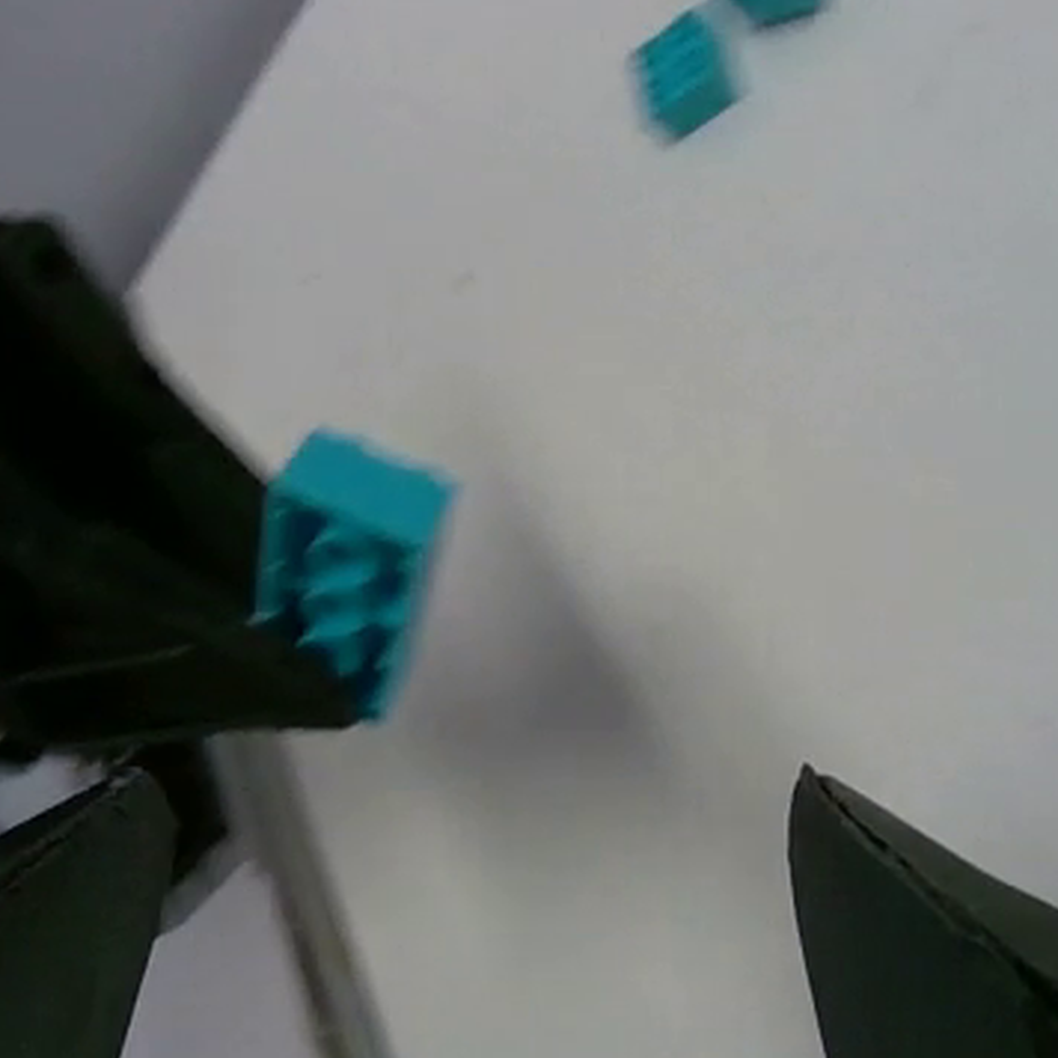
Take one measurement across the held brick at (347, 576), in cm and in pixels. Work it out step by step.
Actual span ≈ 3.4 cm
Edge pixels: (262, 554), (423, 597)
Apparent span = √((423 − 262)² + (597 − 554)²) = 167 px
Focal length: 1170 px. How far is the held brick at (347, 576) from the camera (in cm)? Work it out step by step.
Depth = focal length × actual span ÷ apparent span = 1170 × 3.4 ÷ 167 = 23.8 cm
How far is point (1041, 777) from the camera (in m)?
0.320
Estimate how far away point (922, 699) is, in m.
0.346
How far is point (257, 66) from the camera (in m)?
0.701
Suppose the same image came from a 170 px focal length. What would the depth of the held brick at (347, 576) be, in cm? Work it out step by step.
Depth = focal length × actual span ÷ apparent span = 170 × 3.4 ÷ 167 = 3.5 cm
